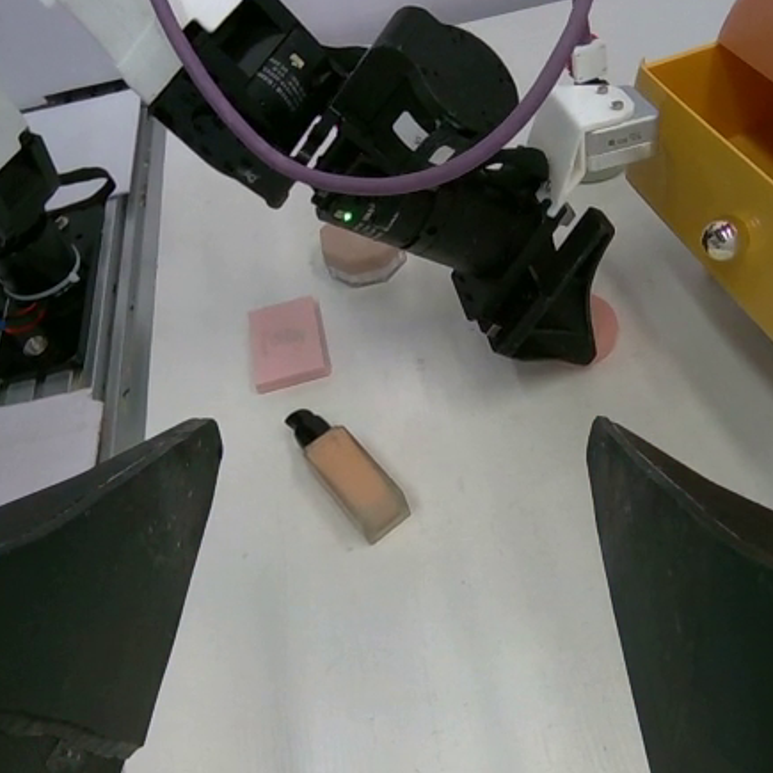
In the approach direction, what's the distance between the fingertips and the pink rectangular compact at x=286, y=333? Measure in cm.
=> ~26.3 cm
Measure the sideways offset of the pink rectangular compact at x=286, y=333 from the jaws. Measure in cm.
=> 10.4 cm to the left
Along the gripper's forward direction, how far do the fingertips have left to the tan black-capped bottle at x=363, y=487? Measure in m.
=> ~0.121 m
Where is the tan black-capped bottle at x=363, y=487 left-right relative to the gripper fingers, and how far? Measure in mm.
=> 35 mm to the left
